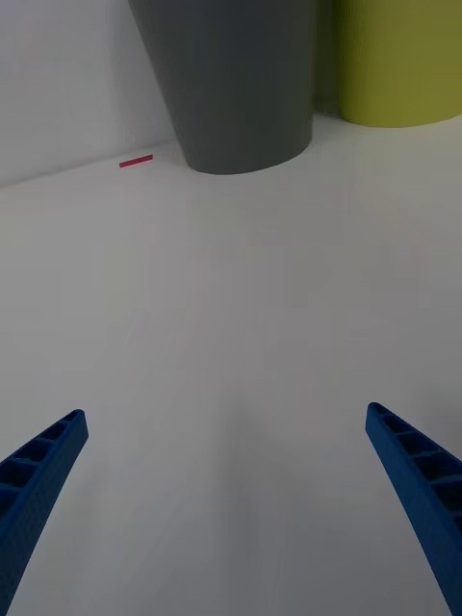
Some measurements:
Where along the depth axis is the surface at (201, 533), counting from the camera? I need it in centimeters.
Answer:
It's 15.9 centimeters away.
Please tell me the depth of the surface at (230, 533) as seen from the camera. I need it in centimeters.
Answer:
Estimated at 15.7 centimeters.
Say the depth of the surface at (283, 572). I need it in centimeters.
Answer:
About 14.4 centimeters from the camera.
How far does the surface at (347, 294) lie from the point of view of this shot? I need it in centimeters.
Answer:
24.7 centimeters from the camera.
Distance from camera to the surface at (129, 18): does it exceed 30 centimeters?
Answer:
yes
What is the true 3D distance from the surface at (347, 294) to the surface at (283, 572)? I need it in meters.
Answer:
It comes to 0.162 meters.
